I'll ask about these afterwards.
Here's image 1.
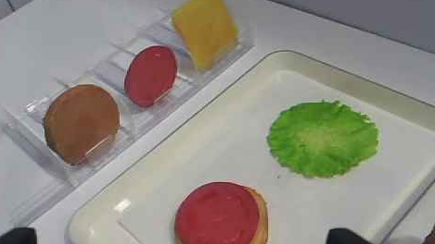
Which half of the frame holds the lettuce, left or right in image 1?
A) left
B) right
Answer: B
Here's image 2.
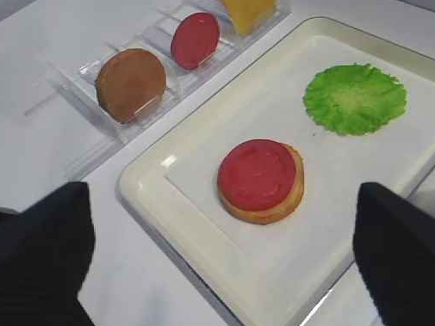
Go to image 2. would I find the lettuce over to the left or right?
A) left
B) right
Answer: B
